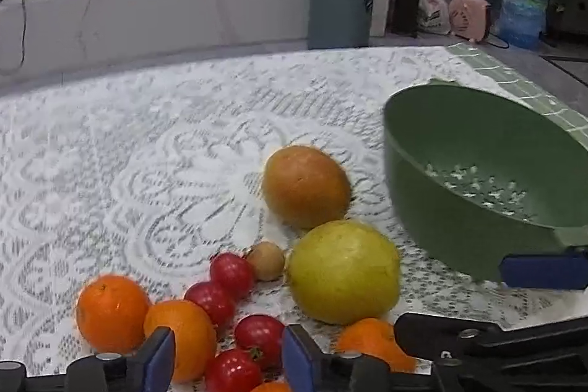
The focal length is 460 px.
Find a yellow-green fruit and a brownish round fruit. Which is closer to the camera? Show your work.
Yellow-green fruit: pixel (344, 270), depth ≈ 25.0 cm
Brownish round fruit: pixel (306, 189), depth ≈ 31.8 cm
Depths: 25.0 < 31.8
Closer: yellow-green fruit
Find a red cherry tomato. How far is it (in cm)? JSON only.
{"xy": [234, 373], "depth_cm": 23.3}
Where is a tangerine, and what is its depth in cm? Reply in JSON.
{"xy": [110, 309], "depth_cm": 25.1}
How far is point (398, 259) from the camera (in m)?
0.26
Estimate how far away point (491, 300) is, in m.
0.29
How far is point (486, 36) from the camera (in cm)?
197.2
